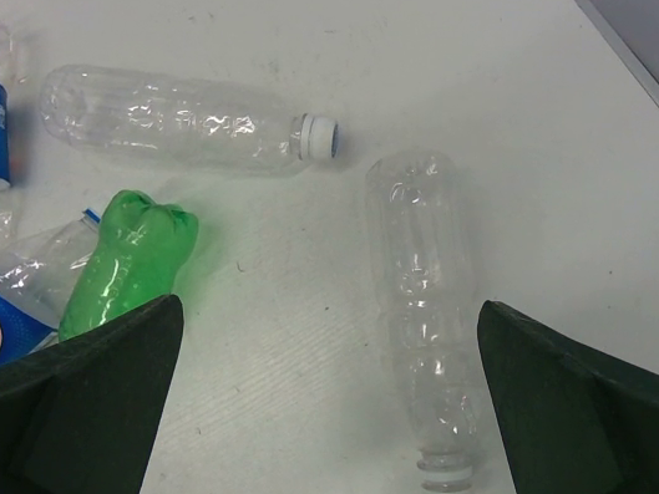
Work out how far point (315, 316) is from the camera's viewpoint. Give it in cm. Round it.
35 centimeters
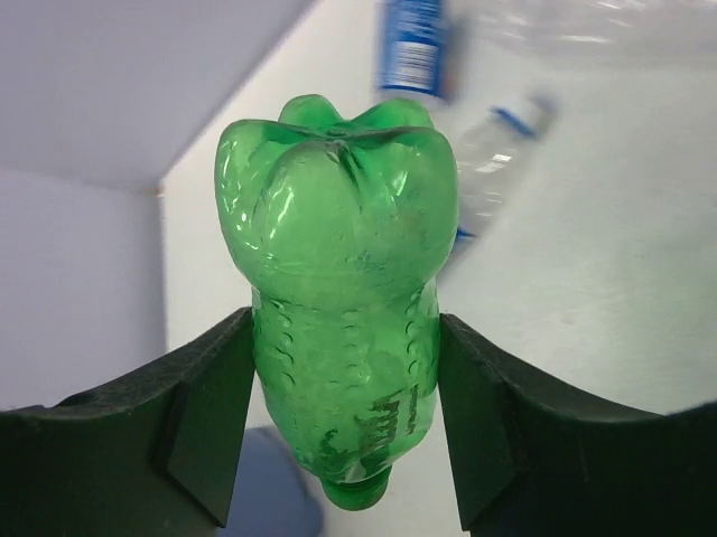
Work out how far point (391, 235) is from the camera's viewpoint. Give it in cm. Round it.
10 centimeters
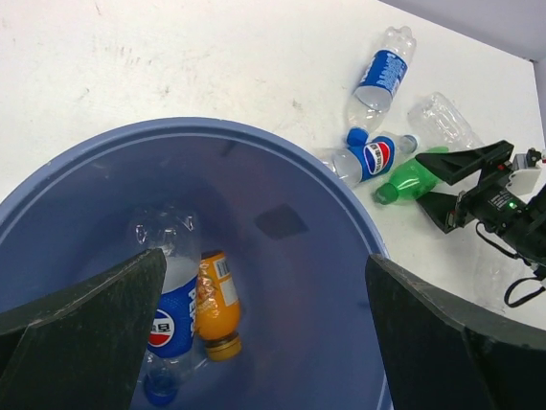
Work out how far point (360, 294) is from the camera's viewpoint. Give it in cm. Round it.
26 centimeters
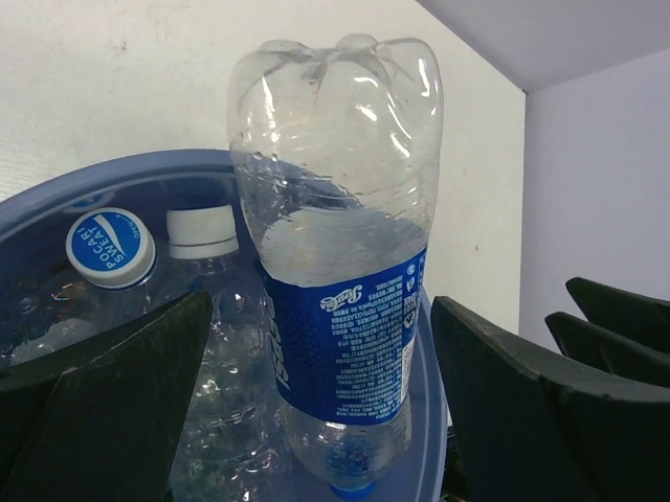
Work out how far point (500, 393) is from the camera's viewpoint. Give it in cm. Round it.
9 centimeters
